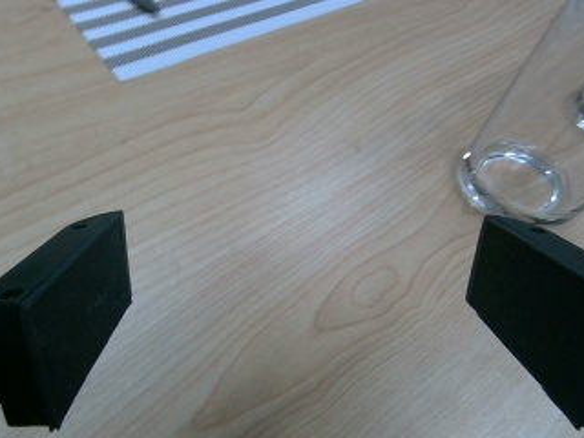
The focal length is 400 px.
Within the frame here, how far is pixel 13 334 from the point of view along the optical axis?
2.33 inches

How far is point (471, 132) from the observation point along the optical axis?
234 millimetres

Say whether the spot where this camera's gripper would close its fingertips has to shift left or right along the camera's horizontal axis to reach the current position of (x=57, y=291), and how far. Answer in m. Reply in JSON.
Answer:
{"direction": "left", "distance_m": 0.042}

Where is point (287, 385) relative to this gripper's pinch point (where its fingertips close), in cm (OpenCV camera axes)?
(-0.3, 5.3, 3.1)

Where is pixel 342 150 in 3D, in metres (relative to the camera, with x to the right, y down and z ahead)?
(0.026, -0.036, 0.214)

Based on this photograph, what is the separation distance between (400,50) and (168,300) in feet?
0.74

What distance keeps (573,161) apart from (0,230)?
23.3 centimetres

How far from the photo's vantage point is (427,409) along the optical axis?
146 millimetres

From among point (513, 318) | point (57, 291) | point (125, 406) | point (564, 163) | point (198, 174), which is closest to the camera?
point (57, 291)

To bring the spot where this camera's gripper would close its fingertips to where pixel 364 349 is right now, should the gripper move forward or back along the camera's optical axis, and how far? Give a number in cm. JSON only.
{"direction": "forward", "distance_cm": 4.2}

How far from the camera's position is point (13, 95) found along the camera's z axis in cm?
20.8

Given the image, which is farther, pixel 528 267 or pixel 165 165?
pixel 165 165

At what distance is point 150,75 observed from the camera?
0.23 metres

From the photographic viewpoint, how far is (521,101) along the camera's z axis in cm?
16.3

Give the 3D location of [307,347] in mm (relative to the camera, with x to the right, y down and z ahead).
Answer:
(6, 50, 153)

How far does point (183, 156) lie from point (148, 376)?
0.352ft

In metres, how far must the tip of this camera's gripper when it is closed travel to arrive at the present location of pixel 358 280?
0.07

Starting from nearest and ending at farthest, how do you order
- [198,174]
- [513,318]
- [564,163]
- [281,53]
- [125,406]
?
[513,318] < [125,406] < [564,163] < [198,174] < [281,53]

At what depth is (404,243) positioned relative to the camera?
0.19 m

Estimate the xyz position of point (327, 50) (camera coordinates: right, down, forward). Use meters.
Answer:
(0.023, -0.112, 0.264)

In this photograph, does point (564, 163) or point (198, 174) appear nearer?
point (564, 163)

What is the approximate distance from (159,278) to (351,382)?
0.09 m

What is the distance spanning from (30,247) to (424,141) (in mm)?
203

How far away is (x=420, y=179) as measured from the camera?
0.685 feet

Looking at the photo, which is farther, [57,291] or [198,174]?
[198,174]

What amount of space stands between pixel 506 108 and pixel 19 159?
22.6 cm

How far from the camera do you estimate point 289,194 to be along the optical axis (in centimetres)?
19.4
